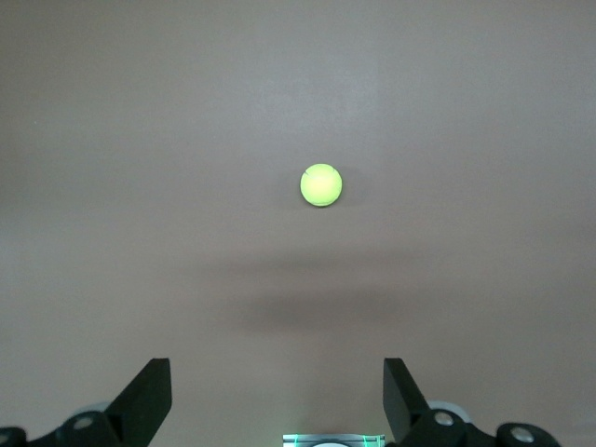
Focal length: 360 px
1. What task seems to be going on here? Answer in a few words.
reaching to pick up a ball
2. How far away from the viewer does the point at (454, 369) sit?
0.627 meters
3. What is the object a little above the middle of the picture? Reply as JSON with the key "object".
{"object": "yellow-green ball"}
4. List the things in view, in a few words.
yellow-green ball, two black gripper fingers, grey surface
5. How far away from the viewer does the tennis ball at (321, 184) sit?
0.558 meters
